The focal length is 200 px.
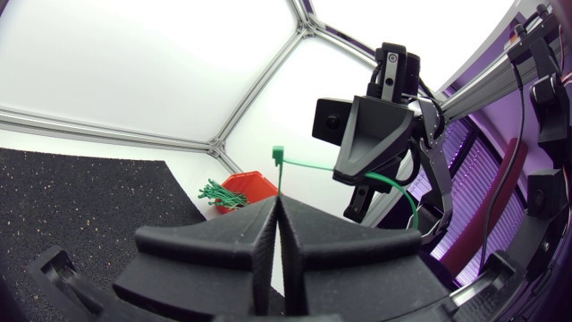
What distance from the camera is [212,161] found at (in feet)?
2.858

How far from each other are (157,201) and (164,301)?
19.44 inches

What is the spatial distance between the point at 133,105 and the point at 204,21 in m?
0.337

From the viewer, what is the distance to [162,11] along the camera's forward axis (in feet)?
1.246

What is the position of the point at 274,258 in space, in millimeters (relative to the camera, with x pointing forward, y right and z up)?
(555, -9, -346)

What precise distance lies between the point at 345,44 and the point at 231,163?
0.739m

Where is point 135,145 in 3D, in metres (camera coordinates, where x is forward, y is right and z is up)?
(0.543, -0.462, 0.002)

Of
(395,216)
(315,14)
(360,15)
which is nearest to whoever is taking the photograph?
(360,15)

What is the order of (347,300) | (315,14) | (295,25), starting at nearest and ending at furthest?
(347,300)
(315,14)
(295,25)

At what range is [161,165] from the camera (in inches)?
21.80

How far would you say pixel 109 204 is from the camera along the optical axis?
0.302 meters

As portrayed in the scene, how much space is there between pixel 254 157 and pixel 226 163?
134mm

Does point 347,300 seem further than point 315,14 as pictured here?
No

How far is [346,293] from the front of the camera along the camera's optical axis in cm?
3.5

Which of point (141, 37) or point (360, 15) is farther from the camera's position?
point (360, 15)

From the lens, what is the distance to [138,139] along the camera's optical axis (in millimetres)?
547

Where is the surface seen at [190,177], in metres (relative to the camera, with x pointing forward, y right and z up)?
(0.644, -0.296, -0.108)

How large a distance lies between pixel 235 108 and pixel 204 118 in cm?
16.8

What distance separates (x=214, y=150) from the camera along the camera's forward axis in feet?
2.991

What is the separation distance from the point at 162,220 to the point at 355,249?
0.470 metres

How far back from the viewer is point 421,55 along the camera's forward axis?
1.627ft

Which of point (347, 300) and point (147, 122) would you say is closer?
point (347, 300)

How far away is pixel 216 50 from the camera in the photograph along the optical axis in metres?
0.626
